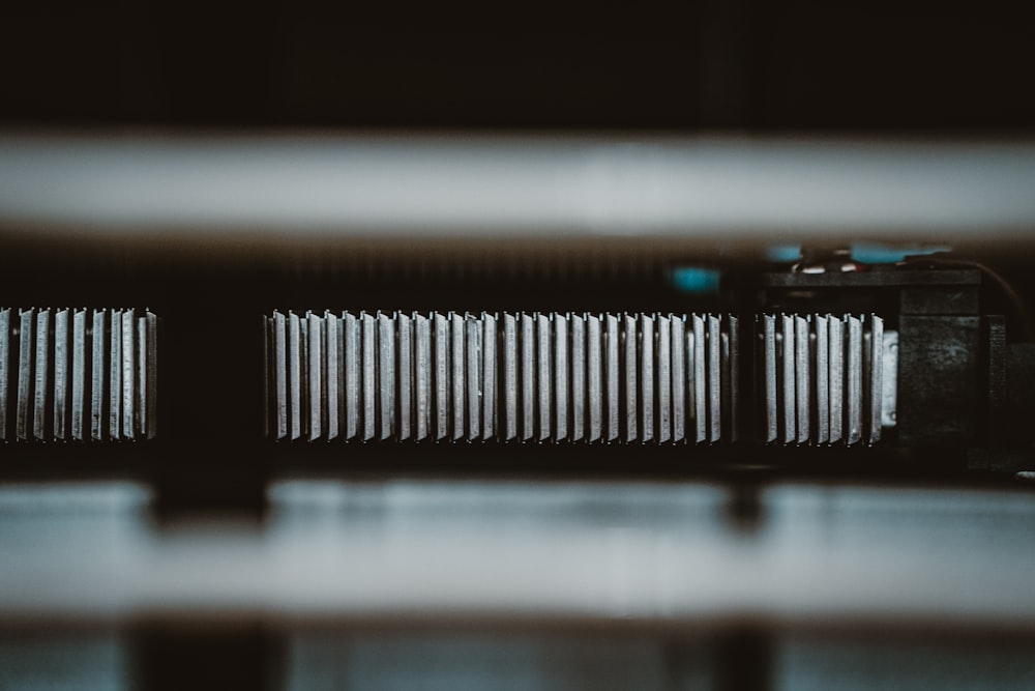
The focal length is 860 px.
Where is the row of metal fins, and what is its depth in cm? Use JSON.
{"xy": [503, 378], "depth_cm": 11.5}
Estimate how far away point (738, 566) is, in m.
0.108
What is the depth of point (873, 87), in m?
0.117
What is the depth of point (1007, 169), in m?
0.111
